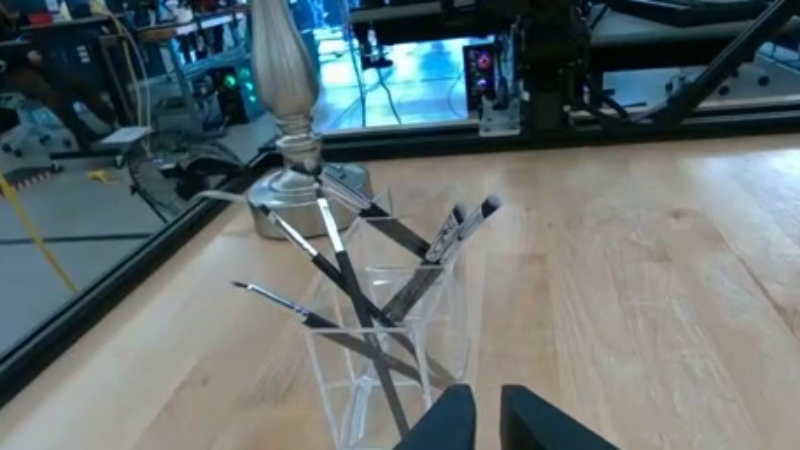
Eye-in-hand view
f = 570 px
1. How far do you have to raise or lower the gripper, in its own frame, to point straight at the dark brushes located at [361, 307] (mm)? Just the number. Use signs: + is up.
-44
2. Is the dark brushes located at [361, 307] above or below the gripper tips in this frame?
above
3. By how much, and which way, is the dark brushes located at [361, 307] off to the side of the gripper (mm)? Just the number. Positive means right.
-44
